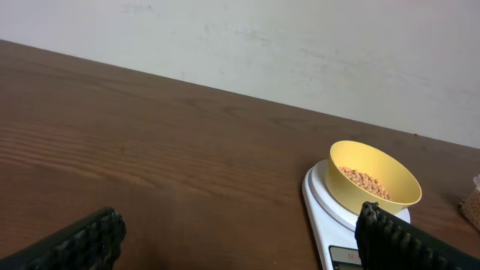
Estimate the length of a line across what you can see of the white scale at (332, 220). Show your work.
Actual size ≈ 5.2 cm
Edges: (310, 223), (351, 212)
Apparent size = sqrt((351 - 310)^2 + (223 - 212)^2) = 42 px
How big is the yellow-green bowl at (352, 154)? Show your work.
Actual size ≈ 11.0 cm
Edges: (328, 162), (412, 204)
Apparent size = sqrt((412 - 328)^2 + (204 - 162)^2) = 94 px
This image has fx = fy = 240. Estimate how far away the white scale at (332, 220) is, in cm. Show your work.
Distance from the camera = focal length * actual size / apparent size = 240 * 5.2 / 42 = 29.7 cm
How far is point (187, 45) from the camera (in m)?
0.553
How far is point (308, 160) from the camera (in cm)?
45.0
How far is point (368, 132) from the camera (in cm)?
63.8
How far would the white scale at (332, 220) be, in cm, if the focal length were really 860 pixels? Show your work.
Distance from the camera = focal length * actual size / apparent size = 860 * 5.2 / 42 = 106.5 cm
